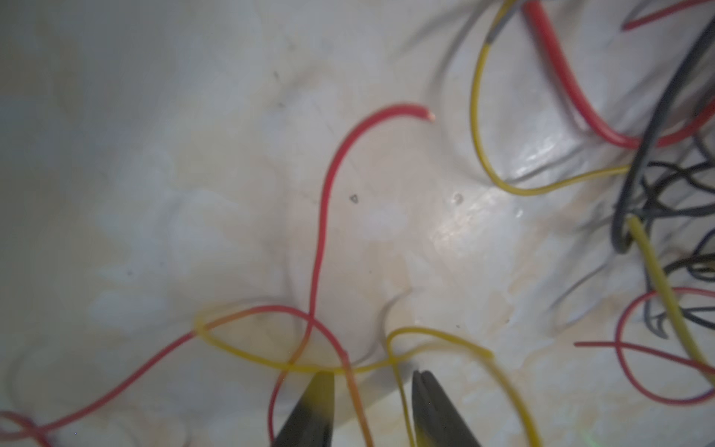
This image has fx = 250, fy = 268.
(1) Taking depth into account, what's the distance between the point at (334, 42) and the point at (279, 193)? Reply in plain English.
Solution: 3.9 cm or so.
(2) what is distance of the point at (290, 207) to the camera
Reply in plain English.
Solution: Looks like 7.3 cm.
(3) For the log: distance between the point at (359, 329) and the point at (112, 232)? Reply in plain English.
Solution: About 7.7 cm, straight-line.
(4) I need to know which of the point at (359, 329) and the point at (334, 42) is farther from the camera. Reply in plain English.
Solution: That would be the point at (359, 329).
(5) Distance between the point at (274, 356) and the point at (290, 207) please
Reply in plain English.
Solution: Roughly 5.0 cm.
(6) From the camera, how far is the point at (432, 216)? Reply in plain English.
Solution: Its depth is about 8.0 cm.
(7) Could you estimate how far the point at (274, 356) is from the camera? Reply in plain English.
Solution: About 8.7 cm.
